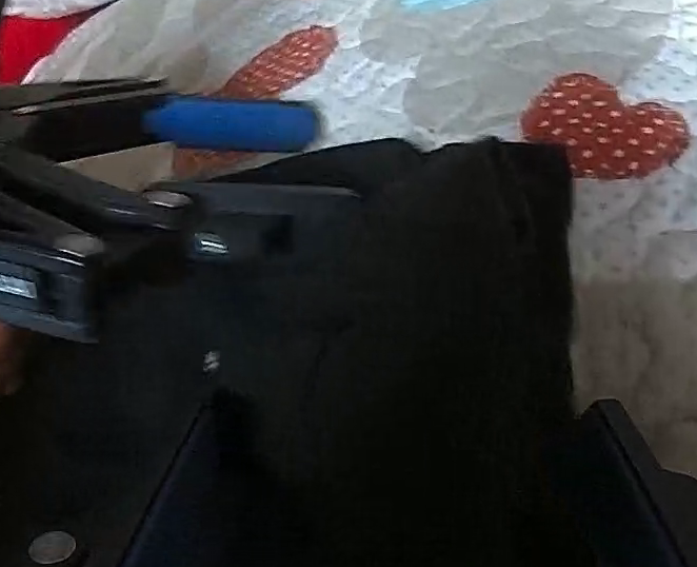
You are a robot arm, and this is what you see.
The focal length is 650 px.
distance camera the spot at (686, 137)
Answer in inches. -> 5.7 in
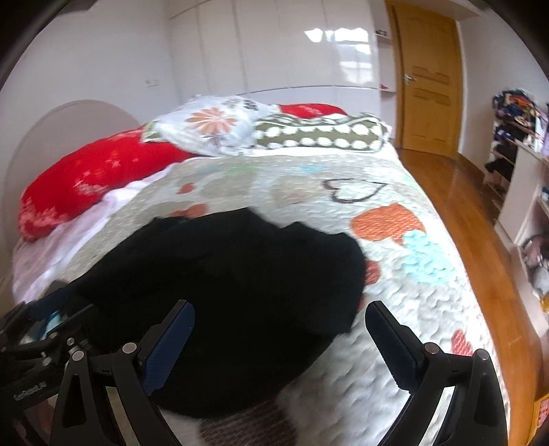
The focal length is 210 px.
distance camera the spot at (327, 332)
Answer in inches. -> 6.0 in
